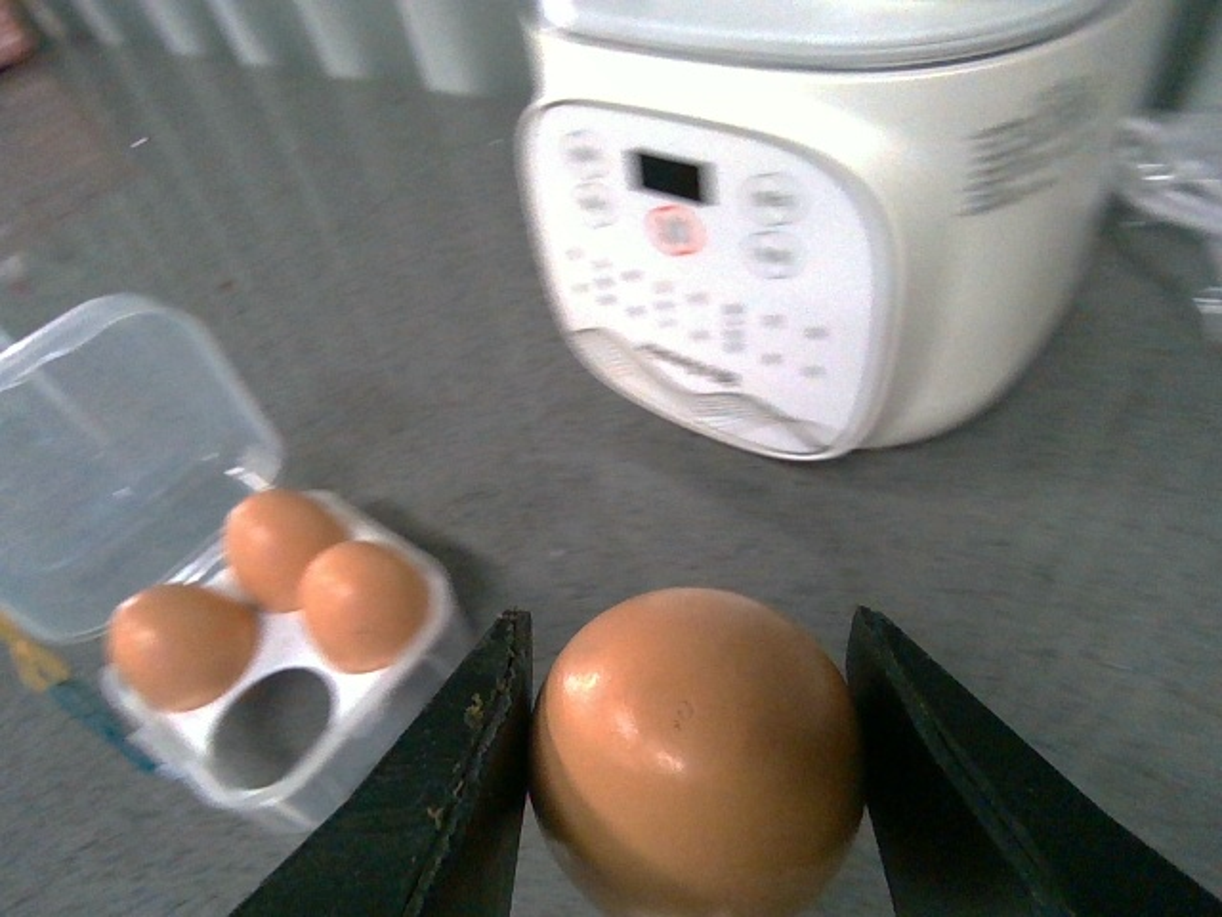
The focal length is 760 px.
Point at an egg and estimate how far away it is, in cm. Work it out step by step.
Location: (697, 736)
Edges: (531, 752), (860, 752)
Apparent span = 860 - 531 = 329 px
Physical span: about 3.7 cm
Depth = focal length * physical span / apparent span = 760 * 3.7 / 329 = 8.5 cm
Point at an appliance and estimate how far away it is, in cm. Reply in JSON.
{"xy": [812, 214], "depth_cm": 21.0}
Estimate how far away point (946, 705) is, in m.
0.08
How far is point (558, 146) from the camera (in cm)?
25.3
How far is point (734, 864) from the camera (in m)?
0.08
